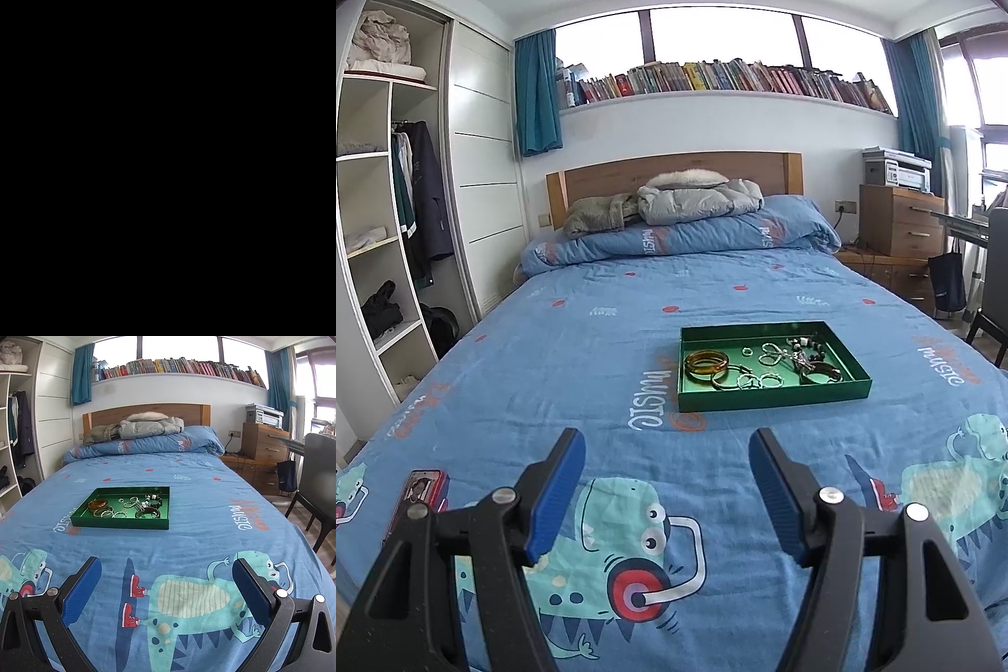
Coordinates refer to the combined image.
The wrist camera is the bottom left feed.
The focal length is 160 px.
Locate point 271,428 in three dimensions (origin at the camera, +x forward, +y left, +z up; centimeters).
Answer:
(135.3, -114.8, 86.6)

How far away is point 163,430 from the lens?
4.390 feet

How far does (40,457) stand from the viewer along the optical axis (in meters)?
1.204

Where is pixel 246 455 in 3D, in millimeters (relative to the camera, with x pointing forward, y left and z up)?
(1691, -942, 586)

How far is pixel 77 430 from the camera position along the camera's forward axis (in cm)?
174.7

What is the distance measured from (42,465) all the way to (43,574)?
5.001 feet

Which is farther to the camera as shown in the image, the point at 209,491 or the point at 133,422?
the point at 133,422

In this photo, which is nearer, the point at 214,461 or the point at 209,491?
the point at 209,491

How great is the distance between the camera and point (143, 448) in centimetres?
135.3

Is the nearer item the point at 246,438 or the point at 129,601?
the point at 129,601

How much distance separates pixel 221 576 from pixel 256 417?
1828 millimetres

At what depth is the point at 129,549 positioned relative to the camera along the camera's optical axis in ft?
1.158

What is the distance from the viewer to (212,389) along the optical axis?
60.20 inches

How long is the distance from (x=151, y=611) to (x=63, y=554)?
270 mm

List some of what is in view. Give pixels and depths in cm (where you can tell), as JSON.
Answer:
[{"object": "green tray", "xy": [122, 524], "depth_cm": 41.8}, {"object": "dark bracelet", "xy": [148, 510]}, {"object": "chair", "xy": [326, 496]}]

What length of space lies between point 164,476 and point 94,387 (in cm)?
178.0

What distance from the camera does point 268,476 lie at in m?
1.616

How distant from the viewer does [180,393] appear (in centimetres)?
156.3
